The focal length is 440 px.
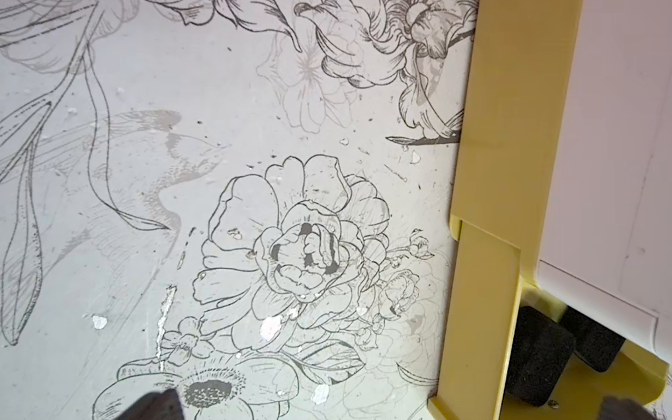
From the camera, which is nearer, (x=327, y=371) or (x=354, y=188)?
(x=354, y=188)

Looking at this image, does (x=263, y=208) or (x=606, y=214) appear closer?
(x=606, y=214)

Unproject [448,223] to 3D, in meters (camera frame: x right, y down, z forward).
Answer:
(0.074, 0.008, 0.283)

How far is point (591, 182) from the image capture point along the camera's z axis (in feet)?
0.599

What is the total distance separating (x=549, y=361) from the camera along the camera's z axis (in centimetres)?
30.6

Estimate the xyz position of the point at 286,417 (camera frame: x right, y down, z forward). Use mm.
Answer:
(-26, 111, 274)

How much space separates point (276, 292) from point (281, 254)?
0.020m

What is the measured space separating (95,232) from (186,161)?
0.150 ft

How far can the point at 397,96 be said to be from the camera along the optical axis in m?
0.244

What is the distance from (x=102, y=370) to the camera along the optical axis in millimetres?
226

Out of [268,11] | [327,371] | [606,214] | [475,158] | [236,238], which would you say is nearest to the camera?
[606,214]

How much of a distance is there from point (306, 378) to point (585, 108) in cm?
20.3

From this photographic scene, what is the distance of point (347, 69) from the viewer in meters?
0.230

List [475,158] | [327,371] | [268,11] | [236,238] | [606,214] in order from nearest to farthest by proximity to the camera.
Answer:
[606,214] → [268,11] → [236,238] → [475,158] → [327,371]

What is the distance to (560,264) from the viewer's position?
200 millimetres

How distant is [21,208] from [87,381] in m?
0.080

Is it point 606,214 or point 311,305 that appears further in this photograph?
point 311,305

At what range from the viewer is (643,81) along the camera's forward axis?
16.0 centimetres

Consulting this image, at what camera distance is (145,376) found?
0.235 metres

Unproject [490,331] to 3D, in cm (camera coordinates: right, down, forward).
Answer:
(8.9, 6.5, 25.1)

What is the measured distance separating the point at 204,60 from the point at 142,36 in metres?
0.025

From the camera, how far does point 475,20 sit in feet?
0.817

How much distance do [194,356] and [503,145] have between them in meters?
0.189
